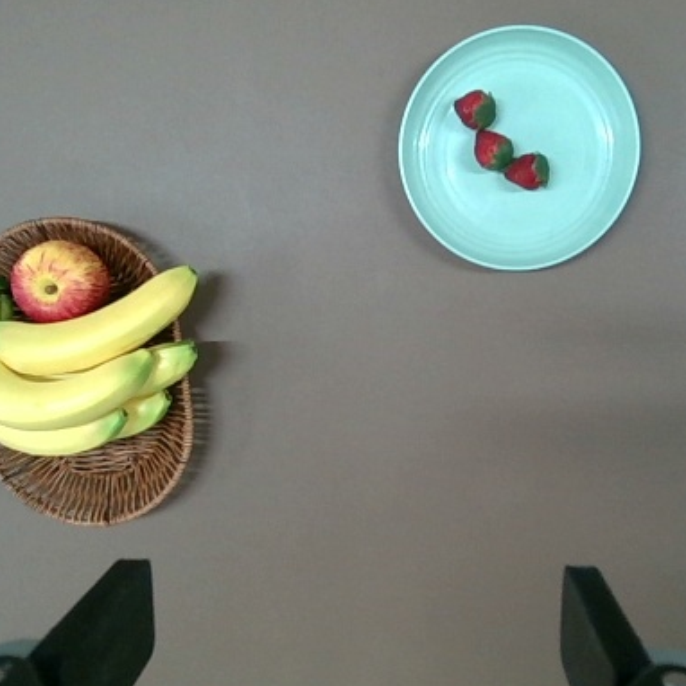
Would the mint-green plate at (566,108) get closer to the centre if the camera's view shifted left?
no
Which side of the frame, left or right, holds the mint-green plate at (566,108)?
right
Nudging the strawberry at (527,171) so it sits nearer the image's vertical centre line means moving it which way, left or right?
left
